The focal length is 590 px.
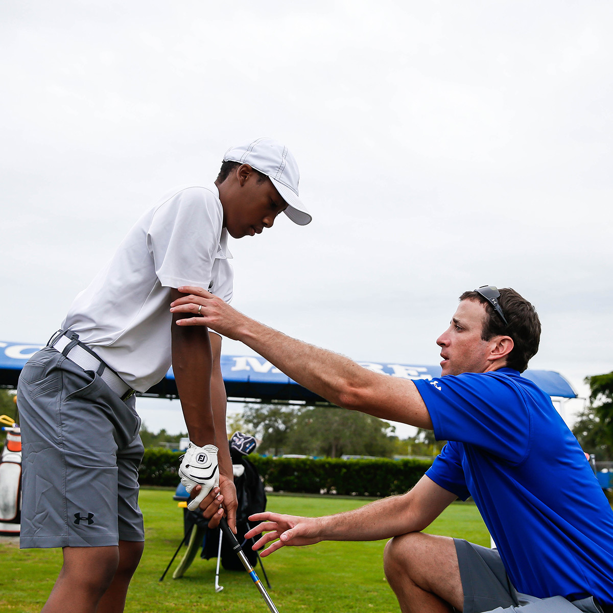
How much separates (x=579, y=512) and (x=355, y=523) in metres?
0.95

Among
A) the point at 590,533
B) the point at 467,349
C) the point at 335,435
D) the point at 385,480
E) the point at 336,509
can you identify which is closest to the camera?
the point at 590,533

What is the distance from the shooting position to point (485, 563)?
253cm

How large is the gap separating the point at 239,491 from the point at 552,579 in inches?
185

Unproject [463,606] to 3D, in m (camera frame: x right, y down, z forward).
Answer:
(0.64, 1.22, 2.42)

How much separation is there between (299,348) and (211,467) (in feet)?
2.22

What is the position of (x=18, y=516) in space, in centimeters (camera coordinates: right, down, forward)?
(-405, 295, 835)

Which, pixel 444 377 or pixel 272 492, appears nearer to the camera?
pixel 444 377

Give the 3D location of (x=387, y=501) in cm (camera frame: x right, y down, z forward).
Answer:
(37, 90, 272)

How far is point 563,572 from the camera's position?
2.04m

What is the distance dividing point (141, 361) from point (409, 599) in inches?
60.6

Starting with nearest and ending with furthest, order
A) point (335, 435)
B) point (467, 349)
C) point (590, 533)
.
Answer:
1. point (590, 533)
2. point (467, 349)
3. point (335, 435)

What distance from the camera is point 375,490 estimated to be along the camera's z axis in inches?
802

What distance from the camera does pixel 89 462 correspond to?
6.64 feet

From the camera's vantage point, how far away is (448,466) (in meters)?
2.72

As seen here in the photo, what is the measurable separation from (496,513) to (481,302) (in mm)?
865

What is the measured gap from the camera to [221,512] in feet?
8.30

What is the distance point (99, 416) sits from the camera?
211 cm

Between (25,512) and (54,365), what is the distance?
0.50 meters

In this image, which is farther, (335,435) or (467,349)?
(335,435)

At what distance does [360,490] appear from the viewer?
20.3 m

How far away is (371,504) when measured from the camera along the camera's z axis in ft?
9.11

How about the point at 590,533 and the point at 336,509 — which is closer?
the point at 590,533
